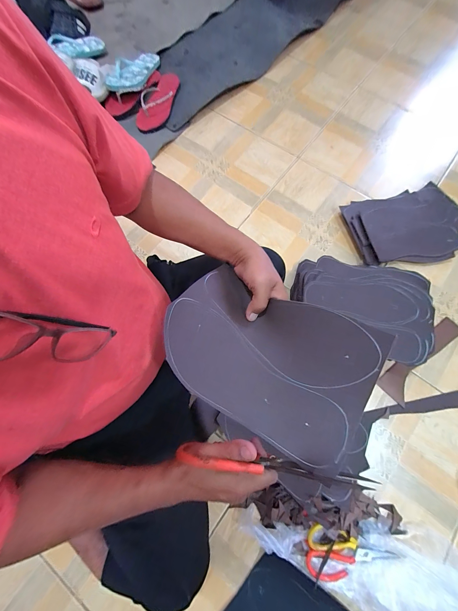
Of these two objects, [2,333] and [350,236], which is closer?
[2,333]

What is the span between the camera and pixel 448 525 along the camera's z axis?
511mm

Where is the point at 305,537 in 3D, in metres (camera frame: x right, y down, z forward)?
(0.153, 0.463, 0.497)

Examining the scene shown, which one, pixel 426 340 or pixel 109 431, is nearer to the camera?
pixel 109 431

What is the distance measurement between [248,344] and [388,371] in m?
0.474

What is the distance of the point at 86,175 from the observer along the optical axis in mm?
230

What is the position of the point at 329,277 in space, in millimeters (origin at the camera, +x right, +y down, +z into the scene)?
(246, -70, 605)

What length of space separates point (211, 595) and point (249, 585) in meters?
0.077

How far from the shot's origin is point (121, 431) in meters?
0.407

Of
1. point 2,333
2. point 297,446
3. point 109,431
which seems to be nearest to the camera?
point 2,333

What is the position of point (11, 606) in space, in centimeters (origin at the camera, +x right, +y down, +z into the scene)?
(-42.4, 58.7, 48.4)

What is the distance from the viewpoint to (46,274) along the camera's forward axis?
7.91 inches

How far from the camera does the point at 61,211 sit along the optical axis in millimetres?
208

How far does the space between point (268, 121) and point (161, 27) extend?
629mm

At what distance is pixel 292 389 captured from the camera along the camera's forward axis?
30.5 cm

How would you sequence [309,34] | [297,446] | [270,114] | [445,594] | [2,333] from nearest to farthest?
[2,333], [297,446], [445,594], [270,114], [309,34]

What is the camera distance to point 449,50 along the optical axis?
38.23 inches

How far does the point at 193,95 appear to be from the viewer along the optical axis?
884 mm

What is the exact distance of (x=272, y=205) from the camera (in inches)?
29.83

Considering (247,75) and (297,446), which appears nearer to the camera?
(297,446)

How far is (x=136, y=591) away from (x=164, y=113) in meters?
1.199

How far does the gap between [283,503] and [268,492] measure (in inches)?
1.45

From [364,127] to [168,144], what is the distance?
0.650m
